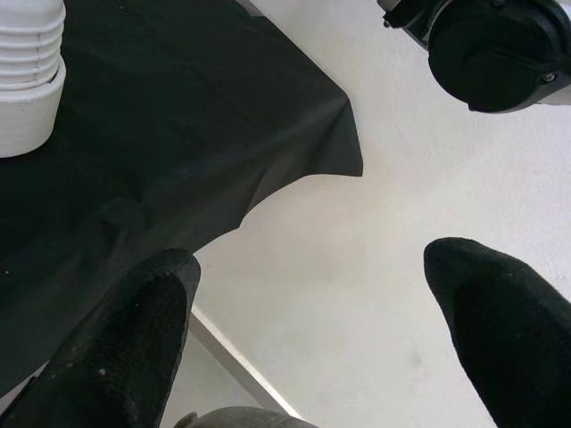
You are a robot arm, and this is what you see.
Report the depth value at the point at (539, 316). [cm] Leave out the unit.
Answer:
6.6
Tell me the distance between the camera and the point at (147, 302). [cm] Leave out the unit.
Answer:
7.2
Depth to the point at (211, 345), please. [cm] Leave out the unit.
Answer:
98.4
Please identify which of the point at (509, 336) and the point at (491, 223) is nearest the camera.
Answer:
point at (509, 336)
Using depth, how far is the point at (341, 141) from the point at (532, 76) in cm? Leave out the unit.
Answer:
37.5
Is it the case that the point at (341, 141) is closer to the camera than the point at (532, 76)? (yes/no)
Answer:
No.
